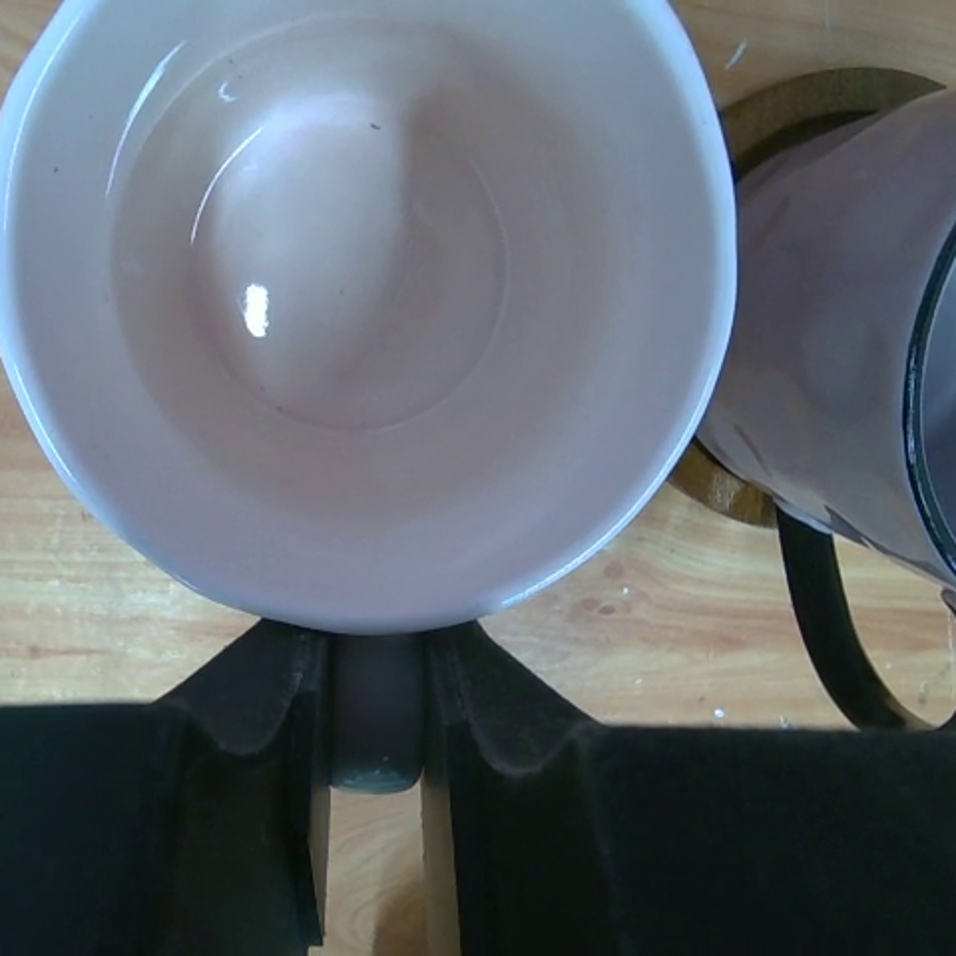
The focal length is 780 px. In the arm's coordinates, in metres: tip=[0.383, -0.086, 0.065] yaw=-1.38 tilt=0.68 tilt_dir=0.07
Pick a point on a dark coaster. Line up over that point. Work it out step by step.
Dark coaster: at (785, 114)
Spot straight below the gripper: (380, 581)
Offset right in the image ≈ 0.093 m
Offset up in the image ≈ 0.098 m
Image right, in the arm's axes = (cos(yaw), sin(yaw)) = (cos(-1.38), sin(-1.38)) = (0.190, -0.982)
Image up, in the arm's axes = (-sin(yaw), cos(yaw)) = (0.982, 0.190)
Move = offset right × image right + offset up × image up = 0.093 × (0.190, -0.982) + 0.098 × (0.982, 0.190) = (0.114, -0.073) m
Target = tip + move = (0.383, -0.086) + (0.114, -0.073) = (0.497, -0.159) m
Length of the move = √(0.114² + (-0.073)²) = 0.135 m
Lined up already (within 0.02 m)? 0.135 ≥ 0.02, so no
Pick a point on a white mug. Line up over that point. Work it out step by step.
White mug: at (361, 283)
Spot straight below the gripper: (380, 581)
Offset right in the image ≈ -0.004 m
Offset up in the image ≈ 0.056 m
Image right, in the arm's axes = (cos(yaw), sin(yaw)) = (cos(-1.38), sin(-1.38)) = (0.190, -0.982)
Image up, in the arm's axes = (-sin(yaw), cos(yaw)) = (0.982, 0.190)
Move = offset right × image right + offset up × image up = -0.004 × (0.190, -0.982) + 0.056 × (0.982, 0.190) = (0.054, 0.015) m
Target = tip + move = (0.383, -0.086) + (0.054, 0.015) = (0.437, -0.071) m
Length of the move = √(0.054² + 0.015²) = 0.056 m
Lined up already (within 0.02 m)? 0.056 ≥ 0.02, so no
